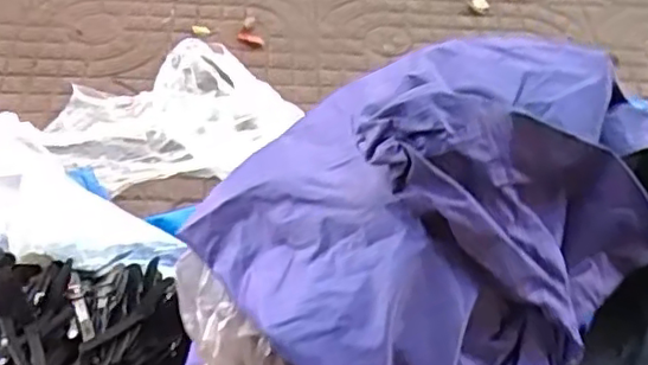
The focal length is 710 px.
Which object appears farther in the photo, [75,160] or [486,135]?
[75,160]

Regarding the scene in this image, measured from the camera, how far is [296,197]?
0.51 m

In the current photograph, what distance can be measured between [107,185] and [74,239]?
0.15 meters

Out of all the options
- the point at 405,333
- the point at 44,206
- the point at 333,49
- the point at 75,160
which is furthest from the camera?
the point at 333,49

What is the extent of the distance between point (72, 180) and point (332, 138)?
50.0 cm

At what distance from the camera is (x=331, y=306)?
18.10 inches

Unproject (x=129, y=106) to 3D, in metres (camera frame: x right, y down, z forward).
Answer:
(-0.299, -0.117, 1.097)

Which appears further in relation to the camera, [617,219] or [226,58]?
[226,58]

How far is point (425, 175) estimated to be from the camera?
1.531 ft

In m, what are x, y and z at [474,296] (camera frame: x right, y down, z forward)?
(0.100, 0.076, 0.477)

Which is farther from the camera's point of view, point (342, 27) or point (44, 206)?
point (342, 27)

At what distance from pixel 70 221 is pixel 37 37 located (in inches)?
17.55

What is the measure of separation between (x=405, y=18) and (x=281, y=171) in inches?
34.46

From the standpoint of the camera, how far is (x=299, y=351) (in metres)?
0.45

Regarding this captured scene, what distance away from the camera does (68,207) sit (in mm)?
889

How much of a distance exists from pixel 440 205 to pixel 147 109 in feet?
2.35

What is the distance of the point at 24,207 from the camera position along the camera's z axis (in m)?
0.88

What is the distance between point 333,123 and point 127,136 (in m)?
0.57

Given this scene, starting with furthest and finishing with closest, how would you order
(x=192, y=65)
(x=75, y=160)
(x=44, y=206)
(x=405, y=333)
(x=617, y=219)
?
(x=192, y=65)
(x=75, y=160)
(x=44, y=206)
(x=617, y=219)
(x=405, y=333)

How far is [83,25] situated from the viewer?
47.81 inches

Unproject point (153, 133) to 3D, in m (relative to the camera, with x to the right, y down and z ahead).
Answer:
(-0.253, -0.072, 1.056)

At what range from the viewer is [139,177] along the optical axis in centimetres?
100.1

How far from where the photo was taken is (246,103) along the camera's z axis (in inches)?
41.07
